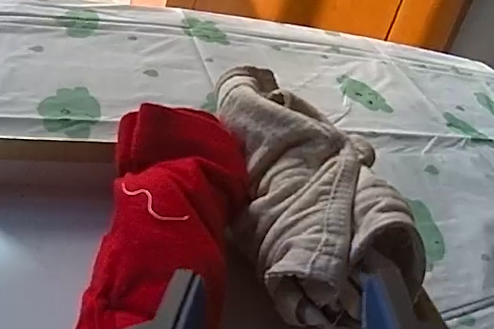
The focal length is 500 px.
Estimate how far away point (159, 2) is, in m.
1.288
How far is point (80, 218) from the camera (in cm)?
22.5
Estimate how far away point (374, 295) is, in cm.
10.7
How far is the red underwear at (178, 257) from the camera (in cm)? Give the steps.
True size: about 4.7 cm
Edges: (100, 244), (226, 266)
Size in pixels = sqrt((226 - 100)^2 + (266 - 244)^2) = 128 px
Distance from the camera = focal length * true size / size in pixels = 500 * 4.7 / 128 = 18.4 cm
